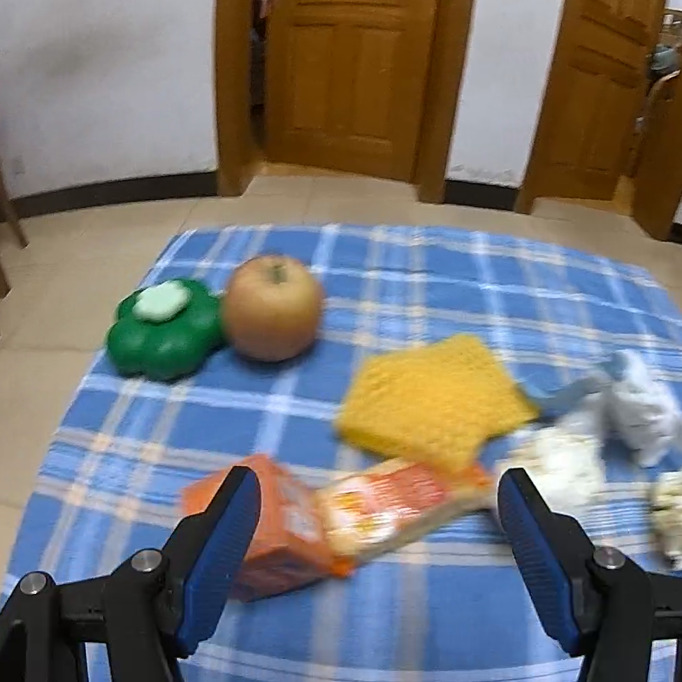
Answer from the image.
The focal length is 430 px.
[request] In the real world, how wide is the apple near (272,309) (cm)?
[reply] ~6.3 centimetres.
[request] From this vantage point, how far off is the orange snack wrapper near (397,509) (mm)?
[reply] ~194 millimetres.
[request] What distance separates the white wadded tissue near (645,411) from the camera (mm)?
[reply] ~205 millimetres.
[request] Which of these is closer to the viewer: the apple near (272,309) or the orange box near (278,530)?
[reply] The orange box.
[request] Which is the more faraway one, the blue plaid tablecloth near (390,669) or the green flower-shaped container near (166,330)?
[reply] The green flower-shaped container.
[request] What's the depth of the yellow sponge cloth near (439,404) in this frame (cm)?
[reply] ~22.2 centimetres.
